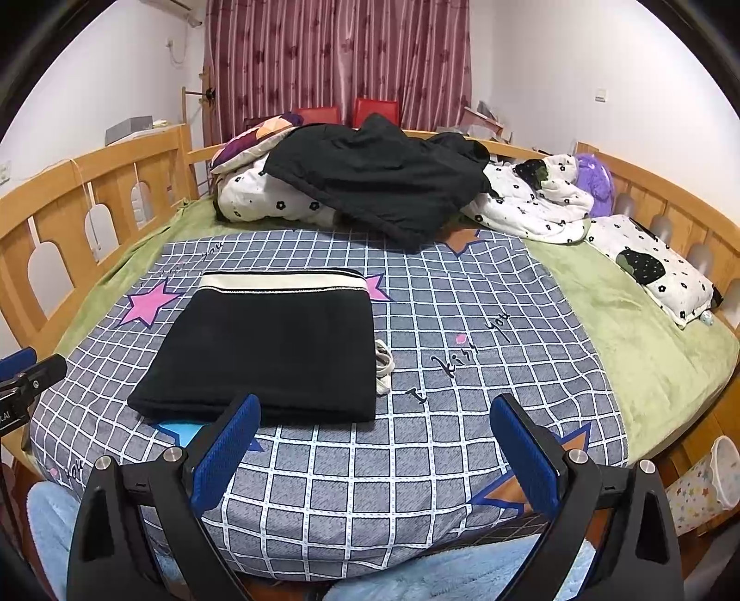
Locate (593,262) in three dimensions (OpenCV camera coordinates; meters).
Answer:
(0.690, -0.167, 0.703)

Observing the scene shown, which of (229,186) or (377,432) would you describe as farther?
(229,186)

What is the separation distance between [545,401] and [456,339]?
168 mm

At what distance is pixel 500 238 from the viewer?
0.677 metres

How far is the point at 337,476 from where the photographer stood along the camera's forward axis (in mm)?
257

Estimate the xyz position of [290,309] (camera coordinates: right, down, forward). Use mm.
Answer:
(-122, -9, 399)

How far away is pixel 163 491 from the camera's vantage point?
1.89 inches

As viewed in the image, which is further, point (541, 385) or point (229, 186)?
point (229, 186)

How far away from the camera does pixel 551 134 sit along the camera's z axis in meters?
1.297

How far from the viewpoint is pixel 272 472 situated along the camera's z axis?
0.252 m

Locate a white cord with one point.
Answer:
(382,365)

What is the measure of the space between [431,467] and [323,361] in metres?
0.172

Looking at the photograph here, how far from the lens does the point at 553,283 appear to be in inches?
20.42

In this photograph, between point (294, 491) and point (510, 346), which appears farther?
point (510, 346)

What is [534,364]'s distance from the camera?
377 mm

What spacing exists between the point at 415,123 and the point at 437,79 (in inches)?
19.47

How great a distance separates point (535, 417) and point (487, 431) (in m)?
0.073

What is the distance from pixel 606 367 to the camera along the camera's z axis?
0.359 m
